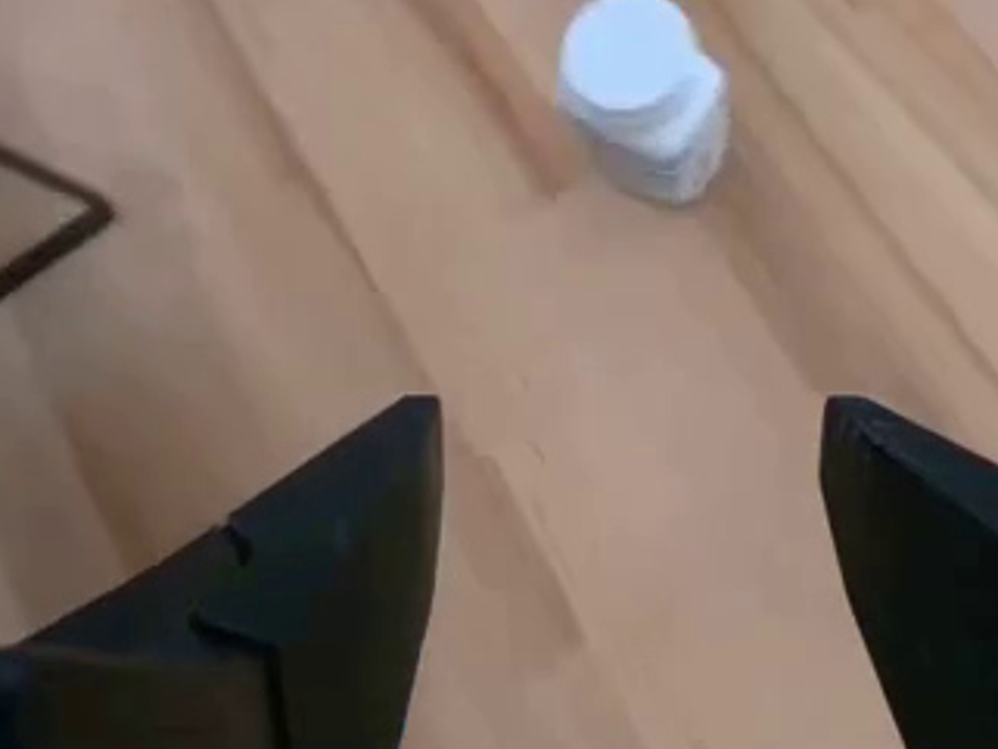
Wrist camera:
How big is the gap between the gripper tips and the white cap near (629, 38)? About 0.207 m
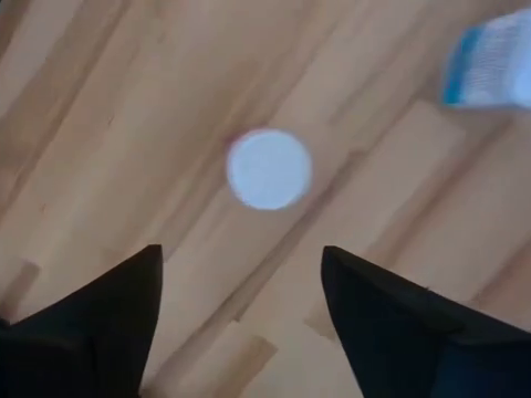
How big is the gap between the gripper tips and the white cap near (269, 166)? About 0.070 m
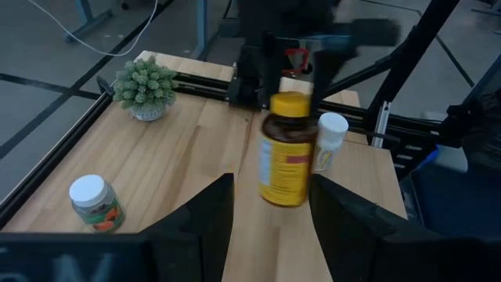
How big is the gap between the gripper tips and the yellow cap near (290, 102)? About 0.180 m
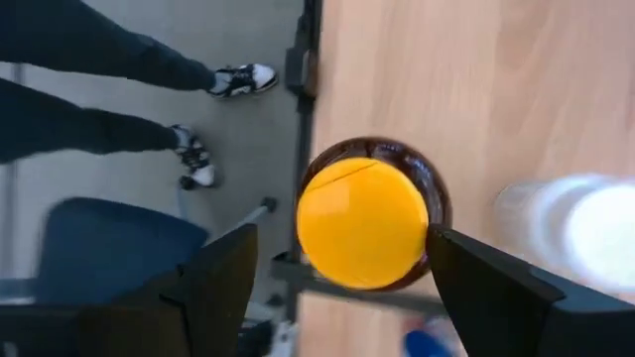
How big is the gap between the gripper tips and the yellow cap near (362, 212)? About 0.009 m
